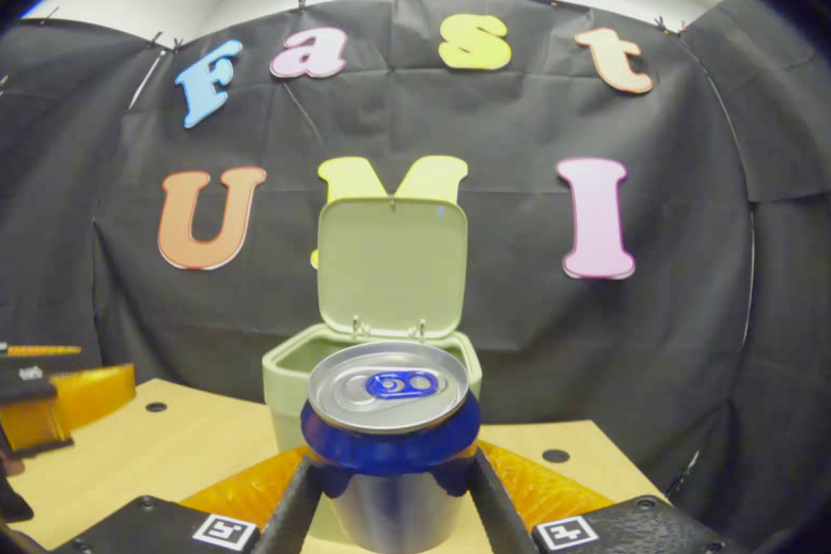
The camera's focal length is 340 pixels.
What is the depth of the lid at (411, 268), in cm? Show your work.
True size ~ 18.9 cm
Opposite edges: (320, 265), (465, 270)
Size in the image = sqrt((465 - 320)**2 + (270 - 265)**2) = 145 px
Depth = focal length * true size / size in the image = 340 * 18.9 / 145 = 44.3 cm
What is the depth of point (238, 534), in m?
0.057
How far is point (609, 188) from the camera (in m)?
0.606
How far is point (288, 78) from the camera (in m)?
0.725
